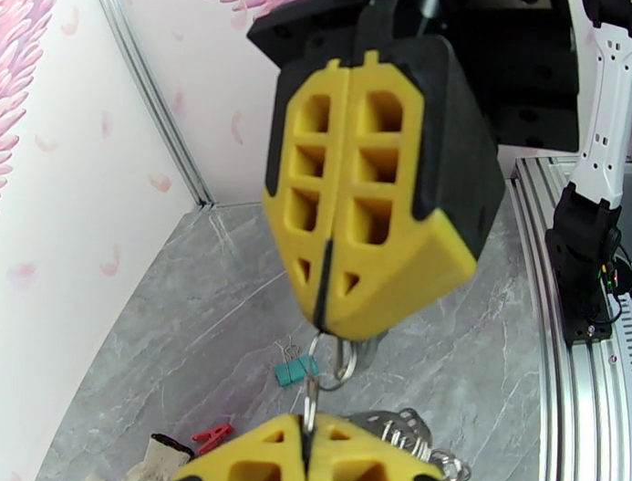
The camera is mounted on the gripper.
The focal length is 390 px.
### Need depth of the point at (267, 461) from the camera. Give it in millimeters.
About 67 mm

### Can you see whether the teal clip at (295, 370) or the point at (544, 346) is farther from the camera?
The teal clip at (295, 370)

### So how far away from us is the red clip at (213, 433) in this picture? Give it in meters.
About 0.415 m

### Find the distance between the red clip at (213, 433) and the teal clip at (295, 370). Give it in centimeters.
About 13.5 cm

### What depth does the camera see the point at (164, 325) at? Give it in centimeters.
About 60.8 cm

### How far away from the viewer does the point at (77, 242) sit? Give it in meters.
About 0.604 m

